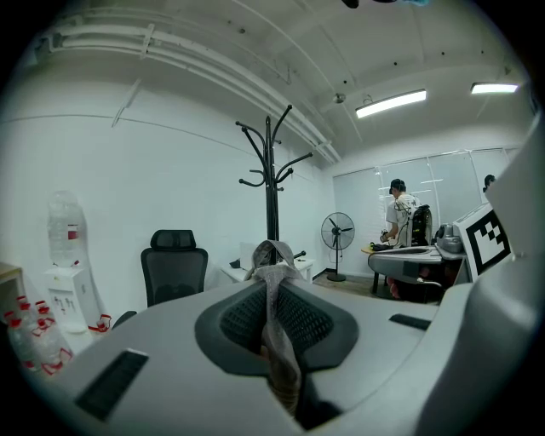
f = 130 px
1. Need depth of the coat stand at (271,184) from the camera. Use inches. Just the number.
21.8
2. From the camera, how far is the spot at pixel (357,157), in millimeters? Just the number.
2637
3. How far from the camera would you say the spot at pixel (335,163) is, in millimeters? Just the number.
3032
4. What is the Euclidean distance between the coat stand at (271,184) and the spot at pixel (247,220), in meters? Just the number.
1.088
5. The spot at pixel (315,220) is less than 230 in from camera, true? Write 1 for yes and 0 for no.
1
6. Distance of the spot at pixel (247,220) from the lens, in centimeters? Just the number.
158.2
